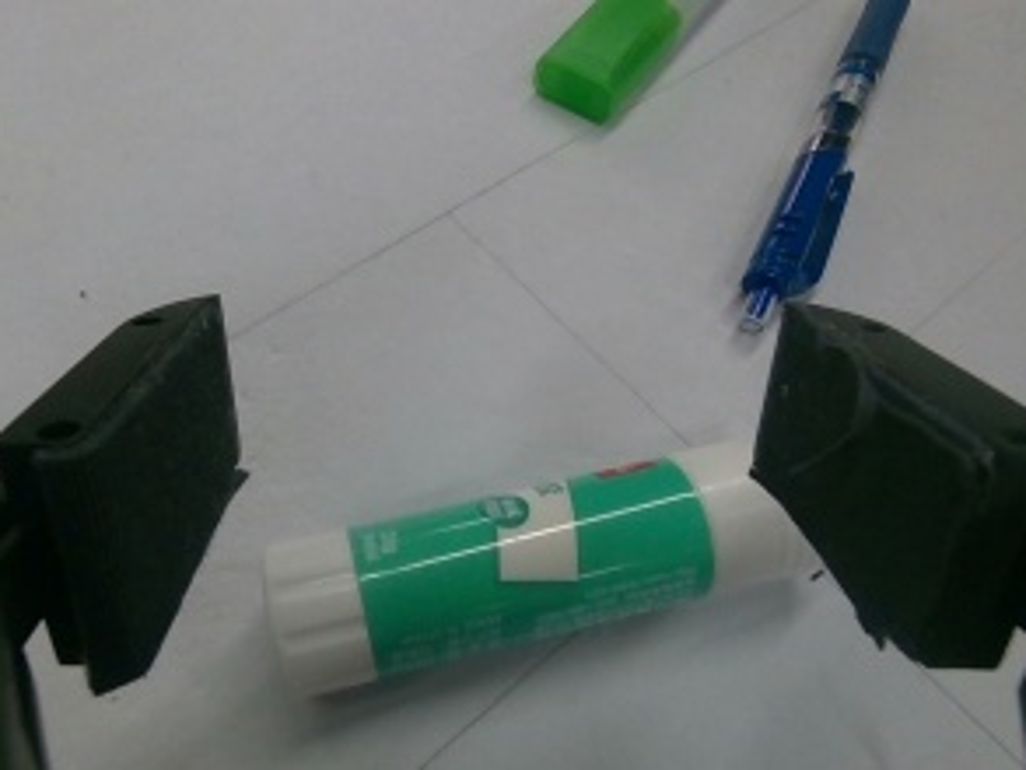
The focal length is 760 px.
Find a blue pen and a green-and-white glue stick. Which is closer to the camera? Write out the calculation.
Blue pen: at (789, 253), depth ~ 17.1 cm
Green-and-white glue stick: at (404, 593), depth ~ 11.7 cm
Compare the depths: 11.7 < 17.1
Closer to the camera: green-and-white glue stick
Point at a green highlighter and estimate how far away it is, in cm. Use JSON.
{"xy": [604, 57], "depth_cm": 19.6}
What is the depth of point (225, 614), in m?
0.139
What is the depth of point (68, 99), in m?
0.200
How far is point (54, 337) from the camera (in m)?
0.165
